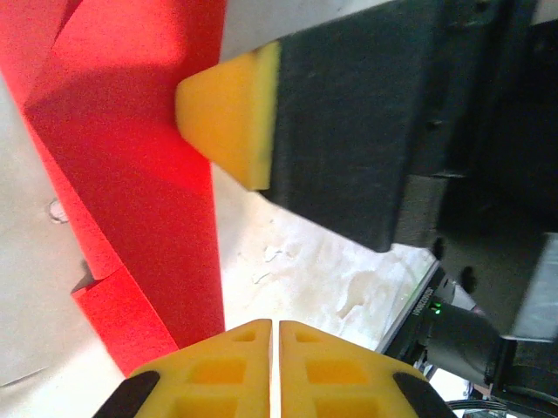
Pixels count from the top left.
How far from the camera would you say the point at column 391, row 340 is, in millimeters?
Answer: 295
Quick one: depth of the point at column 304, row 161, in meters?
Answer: 0.079
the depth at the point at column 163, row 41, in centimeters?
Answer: 9.4
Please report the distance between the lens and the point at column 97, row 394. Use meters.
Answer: 0.099
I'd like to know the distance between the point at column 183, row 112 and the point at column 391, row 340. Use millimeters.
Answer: 274
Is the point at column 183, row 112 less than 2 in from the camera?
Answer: No.
